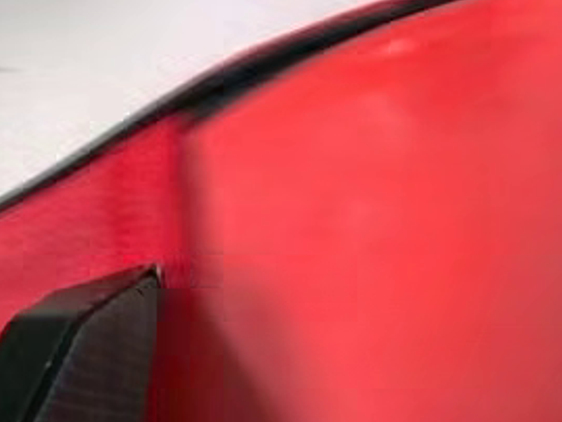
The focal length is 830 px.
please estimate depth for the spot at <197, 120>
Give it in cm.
12.0 centimeters
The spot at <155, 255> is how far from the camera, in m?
0.111 meters
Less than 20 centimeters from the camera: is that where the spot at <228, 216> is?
yes
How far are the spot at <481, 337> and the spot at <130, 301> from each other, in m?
0.042 meters
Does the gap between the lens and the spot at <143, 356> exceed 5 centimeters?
yes
